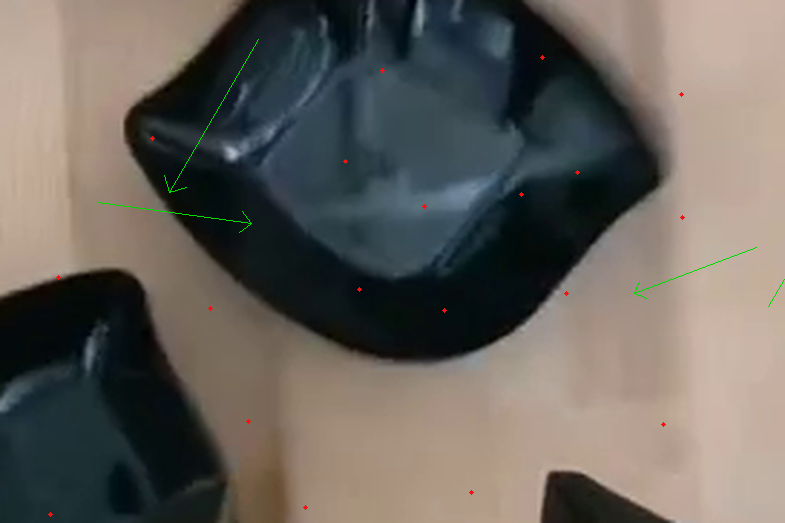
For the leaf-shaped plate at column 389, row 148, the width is 86 millimeters.
